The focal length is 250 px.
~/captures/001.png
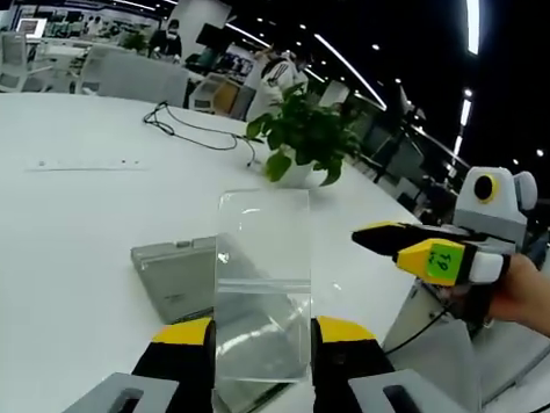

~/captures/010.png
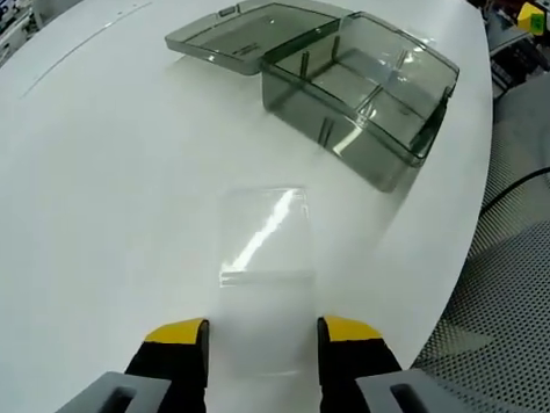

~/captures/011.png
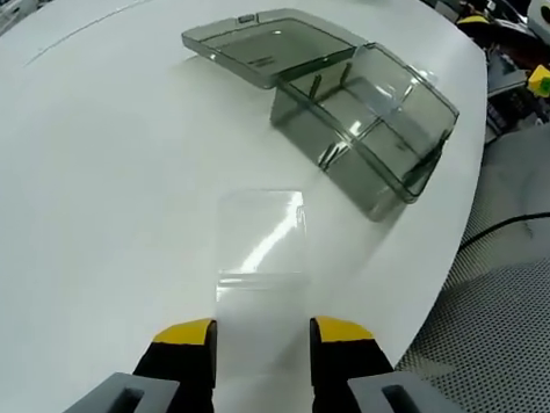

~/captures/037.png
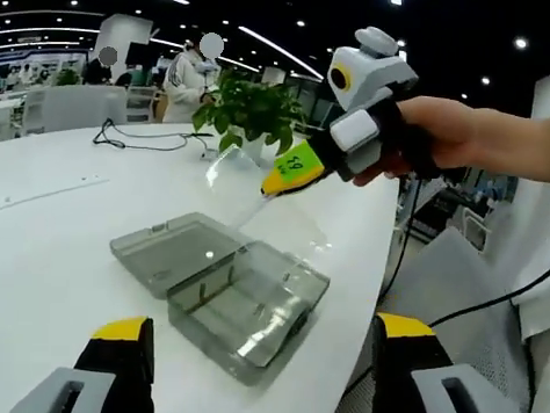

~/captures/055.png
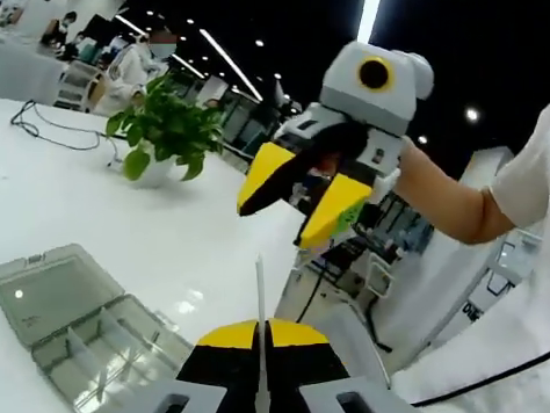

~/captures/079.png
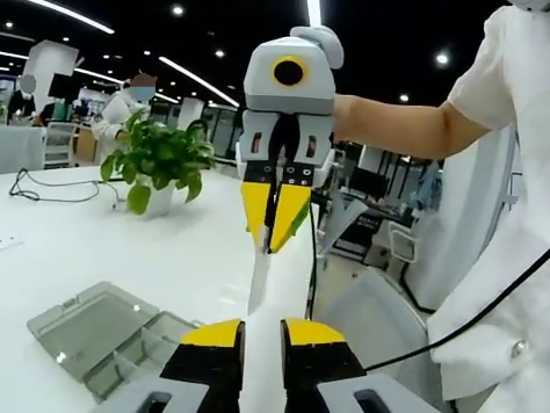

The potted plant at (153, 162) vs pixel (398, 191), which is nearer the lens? the potted plant at (153, 162)
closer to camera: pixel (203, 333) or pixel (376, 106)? pixel (203, 333)
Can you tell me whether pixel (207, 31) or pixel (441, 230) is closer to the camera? pixel (441, 230)
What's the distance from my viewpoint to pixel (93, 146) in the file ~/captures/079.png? 338.0 centimetres
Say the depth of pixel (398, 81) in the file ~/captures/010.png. 20.0 centimetres
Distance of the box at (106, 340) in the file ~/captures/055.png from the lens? 20.5 centimetres
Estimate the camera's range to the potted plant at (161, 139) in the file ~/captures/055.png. 57.9 centimetres
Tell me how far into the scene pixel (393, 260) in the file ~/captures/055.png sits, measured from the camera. 259.7 centimetres
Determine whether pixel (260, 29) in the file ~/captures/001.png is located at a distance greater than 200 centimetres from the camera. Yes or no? yes
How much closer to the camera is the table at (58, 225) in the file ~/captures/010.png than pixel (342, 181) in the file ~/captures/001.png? 113.2 centimetres
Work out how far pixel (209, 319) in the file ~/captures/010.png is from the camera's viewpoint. 11.9 centimetres
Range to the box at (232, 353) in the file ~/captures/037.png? 16.7 centimetres
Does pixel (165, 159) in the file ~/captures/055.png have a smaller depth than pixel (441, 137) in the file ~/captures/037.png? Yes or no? no
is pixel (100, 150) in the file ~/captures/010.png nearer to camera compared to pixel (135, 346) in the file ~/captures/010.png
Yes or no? no
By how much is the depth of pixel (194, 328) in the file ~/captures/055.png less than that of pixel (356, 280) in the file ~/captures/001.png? 19.7 centimetres
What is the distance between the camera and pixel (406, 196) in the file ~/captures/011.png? 12.2 centimetres
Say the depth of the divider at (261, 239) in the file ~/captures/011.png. 14.4 centimetres
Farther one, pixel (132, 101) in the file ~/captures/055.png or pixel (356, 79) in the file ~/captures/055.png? pixel (132, 101) in the file ~/captures/055.png
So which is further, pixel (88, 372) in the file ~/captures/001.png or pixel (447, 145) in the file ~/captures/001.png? pixel (447, 145) in the file ~/captures/001.png
